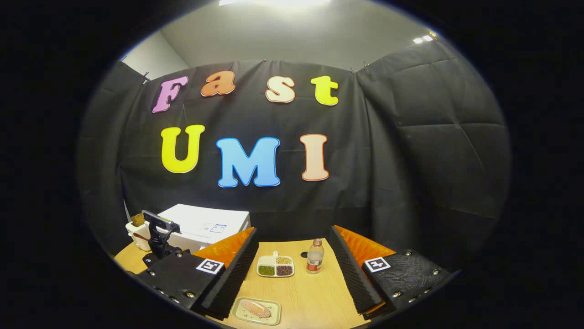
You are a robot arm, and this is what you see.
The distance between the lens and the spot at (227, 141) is 28.5 inches.
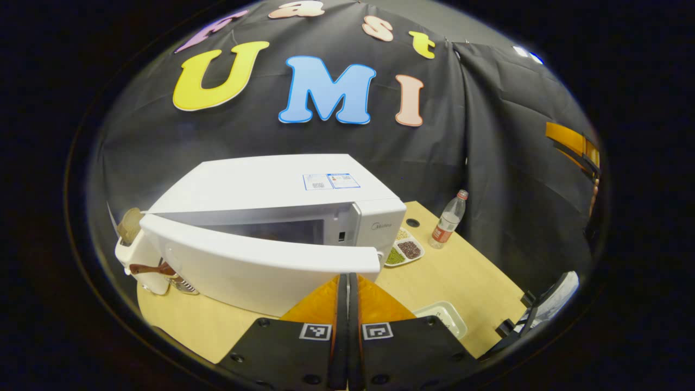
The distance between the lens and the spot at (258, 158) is 15.3 inches.
